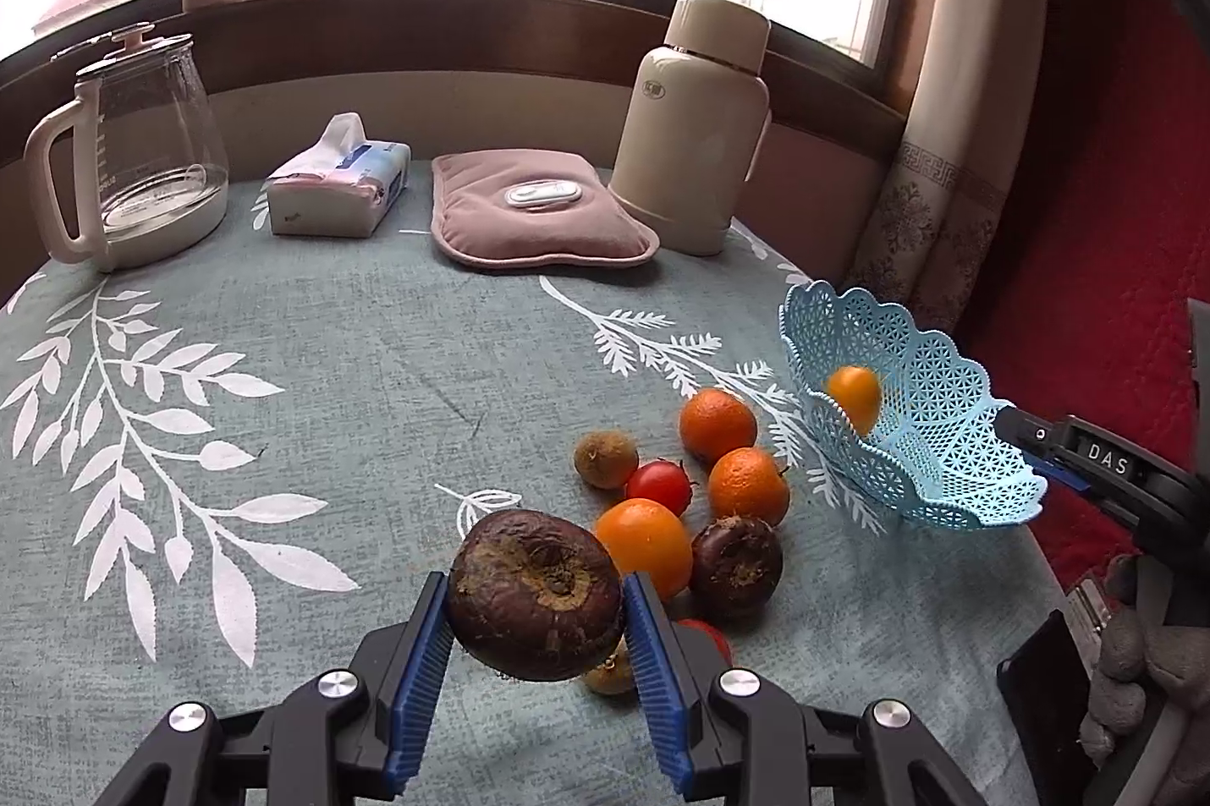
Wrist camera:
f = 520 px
Given the small brown fruit at <607, 456> and the dark brown round fruit at <536, 597>, the object that is smaller in reality is the small brown fruit.
The way the small brown fruit at <607, 456> must go, vertically in the frame, to land at the dark brown round fruit at <536, 597> is down.
If the light-blue lattice basket at <935, 460> were picked up and set down at the red tomato at <662, 483>, it would have traveled across the image to the left.
